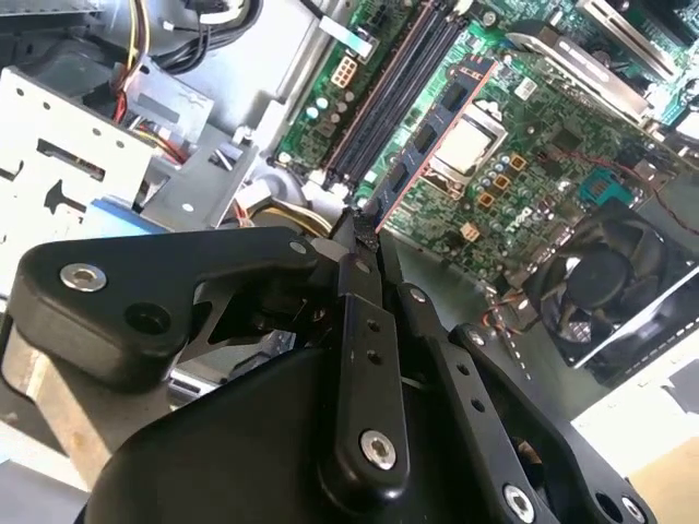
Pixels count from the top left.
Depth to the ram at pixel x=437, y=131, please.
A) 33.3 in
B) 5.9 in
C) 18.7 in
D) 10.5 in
B
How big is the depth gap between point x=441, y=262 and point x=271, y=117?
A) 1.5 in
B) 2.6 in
B
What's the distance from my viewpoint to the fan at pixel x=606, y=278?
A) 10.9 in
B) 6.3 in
A
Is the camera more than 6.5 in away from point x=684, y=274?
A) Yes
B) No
A
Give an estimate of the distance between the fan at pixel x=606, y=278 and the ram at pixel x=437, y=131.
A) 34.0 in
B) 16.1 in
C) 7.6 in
C
